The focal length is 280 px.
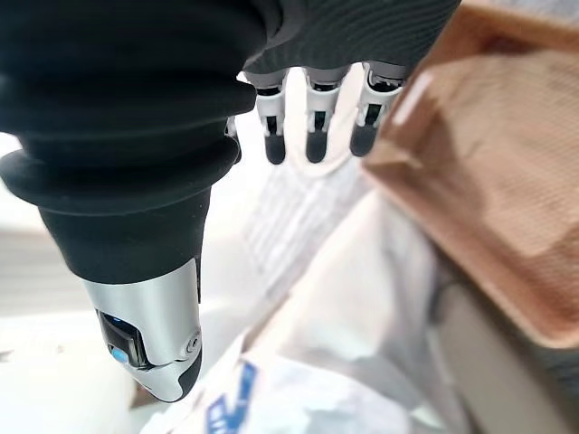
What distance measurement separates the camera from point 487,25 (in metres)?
0.405

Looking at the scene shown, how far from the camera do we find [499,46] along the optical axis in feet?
1.417

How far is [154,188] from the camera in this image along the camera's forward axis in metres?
0.051

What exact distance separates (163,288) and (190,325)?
16 millimetres

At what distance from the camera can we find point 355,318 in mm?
387

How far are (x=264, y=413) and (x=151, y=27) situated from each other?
41.7 centimetres

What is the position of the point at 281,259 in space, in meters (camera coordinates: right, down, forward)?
(0.016, 0.119, 1.141)

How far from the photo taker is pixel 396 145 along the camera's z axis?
1.699 feet

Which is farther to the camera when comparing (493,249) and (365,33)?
(493,249)

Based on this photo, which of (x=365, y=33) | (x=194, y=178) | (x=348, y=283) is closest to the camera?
(x=194, y=178)

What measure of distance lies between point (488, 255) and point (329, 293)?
0.765ft

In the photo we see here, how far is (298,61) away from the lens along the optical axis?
0.100 metres

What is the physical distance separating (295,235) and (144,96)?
1.022 metres

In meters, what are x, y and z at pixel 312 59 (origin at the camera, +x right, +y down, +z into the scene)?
(0.012, -0.058, 0.096)

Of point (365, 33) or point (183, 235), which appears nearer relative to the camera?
point (183, 235)

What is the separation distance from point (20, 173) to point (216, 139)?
3.5cm

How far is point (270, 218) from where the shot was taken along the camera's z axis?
1.232 metres

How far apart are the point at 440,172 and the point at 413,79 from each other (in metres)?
0.164

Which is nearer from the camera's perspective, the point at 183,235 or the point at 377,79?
the point at 183,235

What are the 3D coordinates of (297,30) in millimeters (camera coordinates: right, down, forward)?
(5, -54, 77)

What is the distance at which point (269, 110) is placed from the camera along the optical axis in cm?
14.3

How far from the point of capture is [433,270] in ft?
1.353

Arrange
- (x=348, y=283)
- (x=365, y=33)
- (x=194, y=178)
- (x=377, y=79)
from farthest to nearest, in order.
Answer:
1. (x=348, y=283)
2. (x=377, y=79)
3. (x=365, y=33)
4. (x=194, y=178)
